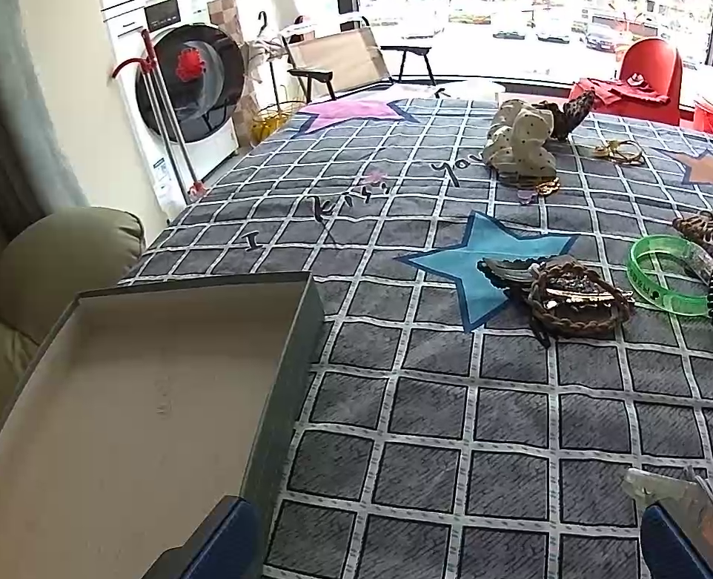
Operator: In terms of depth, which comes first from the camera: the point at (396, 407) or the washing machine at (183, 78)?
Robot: The point at (396, 407)
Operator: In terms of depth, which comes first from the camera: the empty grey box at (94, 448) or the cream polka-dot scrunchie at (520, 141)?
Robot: The empty grey box
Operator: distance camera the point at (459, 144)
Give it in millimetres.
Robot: 475 mm
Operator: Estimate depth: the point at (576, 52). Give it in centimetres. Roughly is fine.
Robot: 178 cm
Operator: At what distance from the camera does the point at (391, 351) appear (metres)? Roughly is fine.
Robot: 0.26 m
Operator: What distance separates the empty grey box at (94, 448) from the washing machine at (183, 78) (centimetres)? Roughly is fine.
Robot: 170 cm
